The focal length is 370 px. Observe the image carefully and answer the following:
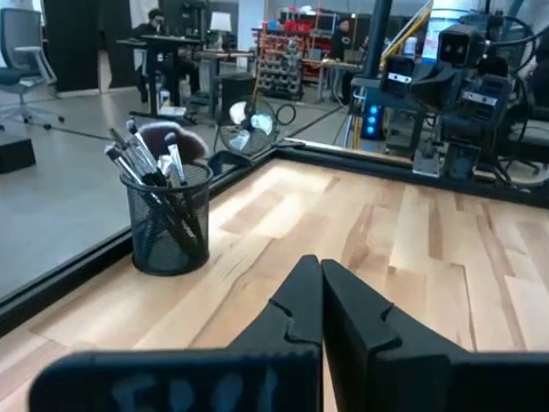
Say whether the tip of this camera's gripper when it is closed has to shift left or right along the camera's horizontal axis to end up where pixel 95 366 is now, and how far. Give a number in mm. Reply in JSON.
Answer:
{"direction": "left", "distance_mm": 32}

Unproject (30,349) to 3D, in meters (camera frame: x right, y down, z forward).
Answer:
(-0.185, 0.109, 0.285)

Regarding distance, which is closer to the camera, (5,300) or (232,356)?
(232,356)

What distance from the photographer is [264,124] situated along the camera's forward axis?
3.275m

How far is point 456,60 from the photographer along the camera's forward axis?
1.660ft

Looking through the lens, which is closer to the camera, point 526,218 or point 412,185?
point 526,218

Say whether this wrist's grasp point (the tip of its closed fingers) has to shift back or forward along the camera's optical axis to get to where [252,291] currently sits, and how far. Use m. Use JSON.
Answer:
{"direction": "forward", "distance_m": 0.258}

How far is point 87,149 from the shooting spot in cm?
333.1

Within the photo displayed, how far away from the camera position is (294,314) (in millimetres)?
70

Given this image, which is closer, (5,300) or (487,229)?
(5,300)

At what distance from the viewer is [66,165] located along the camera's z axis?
116.36 inches

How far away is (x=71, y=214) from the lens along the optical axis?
224.5cm

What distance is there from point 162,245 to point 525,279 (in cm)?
40.8

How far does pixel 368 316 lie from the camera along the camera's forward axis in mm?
70

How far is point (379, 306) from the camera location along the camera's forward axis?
0.243 feet

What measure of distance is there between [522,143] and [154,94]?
3861 millimetres

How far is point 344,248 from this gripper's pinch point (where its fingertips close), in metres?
0.356

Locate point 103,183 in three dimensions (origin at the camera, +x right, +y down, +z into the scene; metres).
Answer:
(-1.215, -0.158, 2.682)

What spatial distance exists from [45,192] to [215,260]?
2.523m

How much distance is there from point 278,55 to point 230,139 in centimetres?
204.3

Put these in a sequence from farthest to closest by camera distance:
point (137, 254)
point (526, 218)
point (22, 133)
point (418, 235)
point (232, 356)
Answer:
point (22, 133)
point (526, 218)
point (418, 235)
point (137, 254)
point (232, 356)

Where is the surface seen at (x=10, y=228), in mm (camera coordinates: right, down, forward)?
(-1428, 121, 2051)

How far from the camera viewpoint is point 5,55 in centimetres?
343.3

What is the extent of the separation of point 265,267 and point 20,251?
6.320 ft

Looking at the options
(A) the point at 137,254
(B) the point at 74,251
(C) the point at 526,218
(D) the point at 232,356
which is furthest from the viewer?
(B) the point at 74,251

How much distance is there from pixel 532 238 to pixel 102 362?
0.615 metres

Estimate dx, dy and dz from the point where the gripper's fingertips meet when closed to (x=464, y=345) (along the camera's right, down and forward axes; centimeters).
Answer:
(15.2, 10.2, 20.6)
